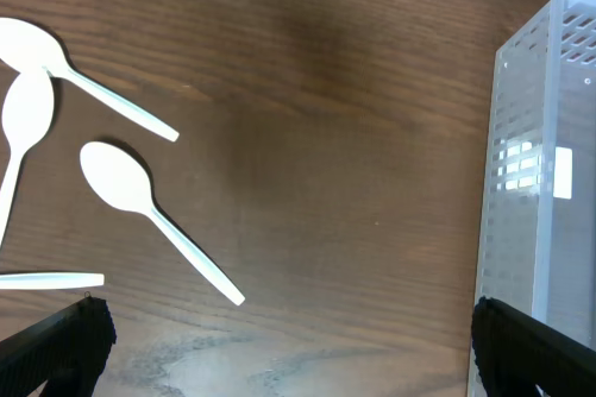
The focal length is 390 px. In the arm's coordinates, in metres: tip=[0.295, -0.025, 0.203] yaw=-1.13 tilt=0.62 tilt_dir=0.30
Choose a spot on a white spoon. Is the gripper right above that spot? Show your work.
White spoon: at (113, 171)
Going straight down, the gripper lands at: (258, 269)
Error right in the picture ~ -0.114 m
Error up in the picture ~ 0.074 m
Picture right, in the arm's axes = (cos(yaw), sin(yaw)) = (cos(-1.13), sin(-1.13)) = (0.427, -0.904)
Picture up, in the arm's axes = (-sin(yaw), cos(yaw)) = (0.904, 0.427)
Move = error right * picture right + error up * picture up = -0.114 * (0.427, -0.904) + 0.074 * (0.904, 0.427) = (0.018, 0.135) m
Goal = tip + move = (0.295, -0.025) + (0.018, 0.135) = (0.313, 0.110) m
Distance to move = sqrt(0.018**2 + 0.135**2) = 0.136 m
Lined up (within 0.02 m)? 0.136 >= 0.02, so no
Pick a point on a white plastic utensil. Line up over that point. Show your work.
White plastic utensil: at (29, 100)
Going straight down, the gripper lands at: (258, 269)
Error right in the picture ~ -0.182 m
Error up in the picture ~ 0.128 m
Picture right, in the arm's axes = (cos(yaw), sin(yaw)) = (cos(-1.13), sin(-1.13)) = (0.427, -0.904)
Picture up, in the arm's axes = (-sin(yaw), cos(yaw)) = (0.904, 0.427)
Move = error right * picture right + error up * picture up = -0.182 * (0.427, -0.904) + 0.128 * (0.904, 0.427) = (0.038, 0.219) m
Goal = tip + move = (0.295, -0.025) + (0.038, 0.219) = (0.333, 0.194) m
Distance to move = sqrt(0.038**2 + 0.219**2) = 0.222 m
Lined up already (within 0.02 m)? 0.222 >= 0.02, so no
